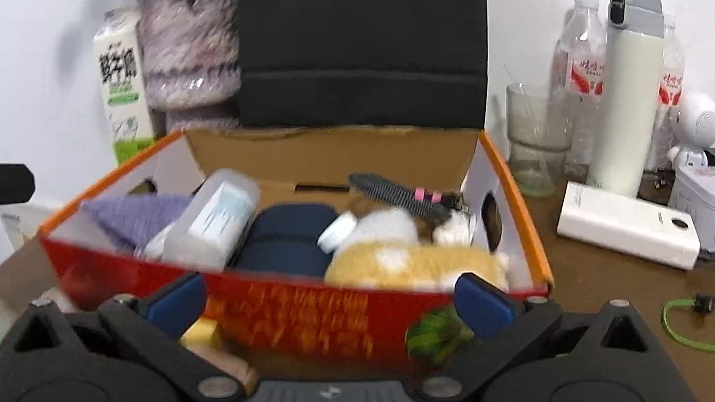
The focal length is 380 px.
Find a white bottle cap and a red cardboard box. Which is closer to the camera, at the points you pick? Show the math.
White bottle cap: at (344, 225), depth ≈ 25.5 cm
Red cardboard box: at (284, 313), depth ≈ 18.6 cm
Comparison: 18.6 < 25.5
Closer: red cardboard box
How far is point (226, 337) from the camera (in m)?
0.21
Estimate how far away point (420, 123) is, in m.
0.37
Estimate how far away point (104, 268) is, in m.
0.21
